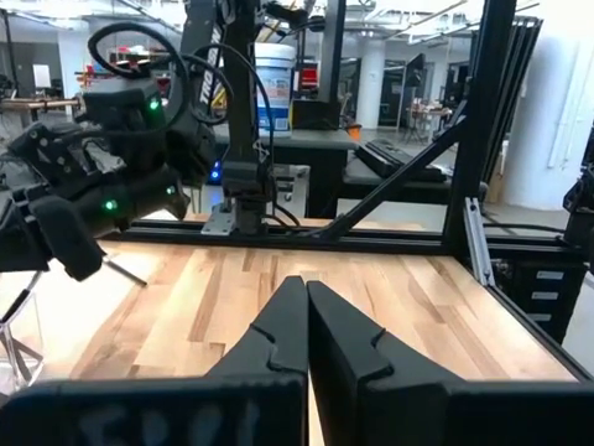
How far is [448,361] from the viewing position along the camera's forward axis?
43.0 cm

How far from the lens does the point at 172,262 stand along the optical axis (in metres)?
0.618

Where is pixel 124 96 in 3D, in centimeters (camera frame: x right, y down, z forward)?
(-14.1, -10.3, 31.8)

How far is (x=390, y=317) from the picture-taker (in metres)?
0.507

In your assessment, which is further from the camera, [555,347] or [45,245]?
[555,347]

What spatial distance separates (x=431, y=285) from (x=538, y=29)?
12.295ft

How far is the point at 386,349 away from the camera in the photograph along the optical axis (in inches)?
2.69

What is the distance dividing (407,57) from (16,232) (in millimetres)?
4217

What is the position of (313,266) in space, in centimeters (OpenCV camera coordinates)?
(2.5, 6.9, 63.4)

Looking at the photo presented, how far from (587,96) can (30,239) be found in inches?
178.02

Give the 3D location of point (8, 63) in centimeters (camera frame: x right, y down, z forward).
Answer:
(-297.5, -163.7, 391.7)

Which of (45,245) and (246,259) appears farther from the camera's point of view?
(246,259)

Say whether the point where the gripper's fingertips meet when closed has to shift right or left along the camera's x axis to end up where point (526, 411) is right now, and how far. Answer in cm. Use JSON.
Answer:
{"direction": "right", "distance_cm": 1.8}

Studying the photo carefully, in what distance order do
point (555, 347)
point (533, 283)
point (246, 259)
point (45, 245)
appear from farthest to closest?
point (533, 283), point (246, 259), point (555, 347), point (45, 245)

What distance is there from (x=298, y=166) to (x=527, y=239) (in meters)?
0.527

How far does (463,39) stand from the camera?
12.813 feet

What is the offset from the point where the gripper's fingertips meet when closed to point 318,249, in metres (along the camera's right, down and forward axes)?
(0.033, 0.026, 0.593)

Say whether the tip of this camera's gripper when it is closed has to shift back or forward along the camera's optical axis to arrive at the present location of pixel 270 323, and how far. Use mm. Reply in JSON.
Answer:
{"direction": "back", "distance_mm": 33}

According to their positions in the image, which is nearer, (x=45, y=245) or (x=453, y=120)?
(x=45, y=245)

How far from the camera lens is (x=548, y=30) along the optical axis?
12.061 feet

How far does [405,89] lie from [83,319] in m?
4.081

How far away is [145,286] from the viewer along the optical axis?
1.763ft

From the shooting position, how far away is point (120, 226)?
356 millimetres

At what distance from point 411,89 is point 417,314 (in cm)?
392.9

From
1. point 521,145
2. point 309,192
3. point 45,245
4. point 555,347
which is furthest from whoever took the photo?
point 521,145

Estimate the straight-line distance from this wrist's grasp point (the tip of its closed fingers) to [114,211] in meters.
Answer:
0.290

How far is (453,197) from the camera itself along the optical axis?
691 millimetres
